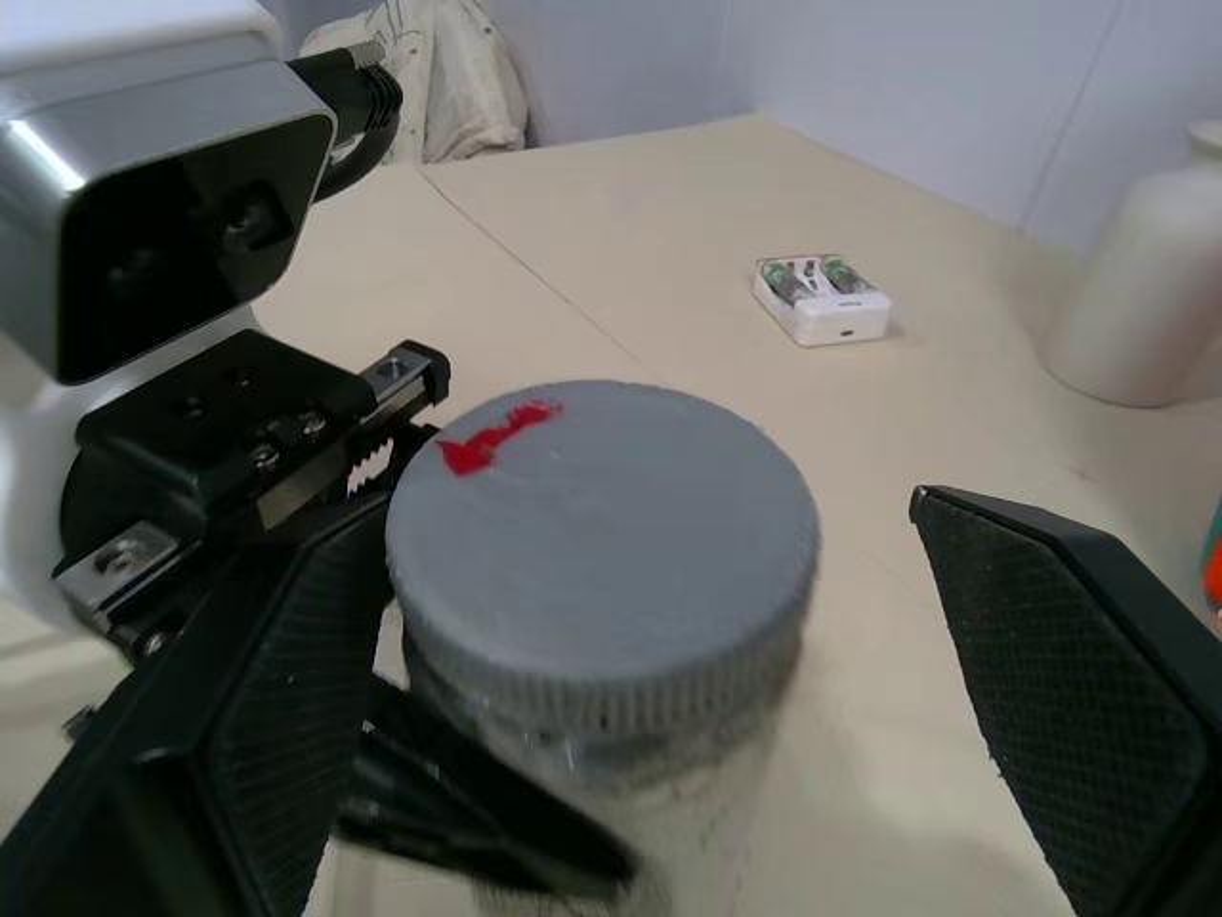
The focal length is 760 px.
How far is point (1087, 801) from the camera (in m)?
0.066
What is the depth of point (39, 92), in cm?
7.9
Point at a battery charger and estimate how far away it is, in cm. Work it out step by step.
Pixel: (820, 298)
Edges: (761, 305), (884, 294)
Span in pixels = sqrt((884 - 761)^2 + (305 - 294)^2) = 123 px
Actual span: about 7.6 cm
Distance from the camera = focal length * actual span / span in pixels = 760 * 7.6 / 123 = 47.0 cm
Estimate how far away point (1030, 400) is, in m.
0.436
